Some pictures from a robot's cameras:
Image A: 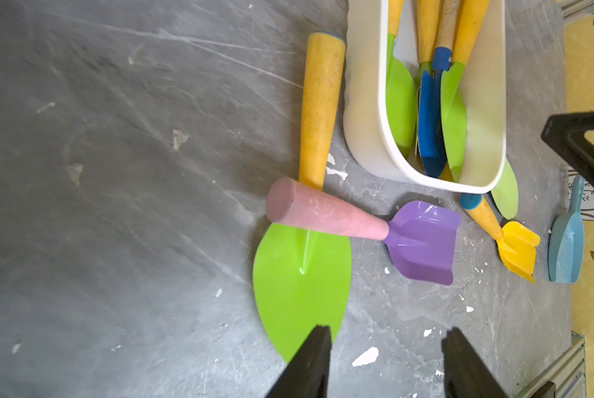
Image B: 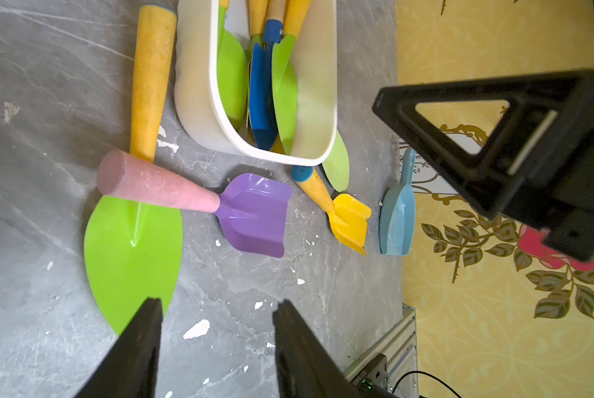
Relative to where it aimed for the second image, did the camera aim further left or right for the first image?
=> Left
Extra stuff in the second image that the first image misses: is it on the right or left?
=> Right
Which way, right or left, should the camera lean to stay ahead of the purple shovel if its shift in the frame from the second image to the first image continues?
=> Right
